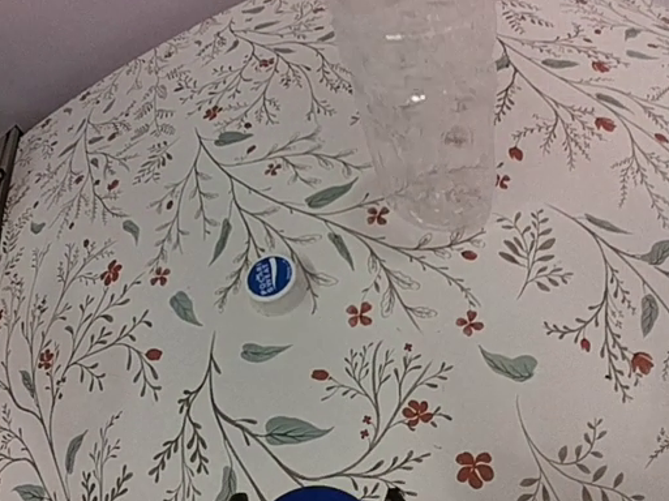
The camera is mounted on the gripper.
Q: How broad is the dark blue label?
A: 2.3 cm
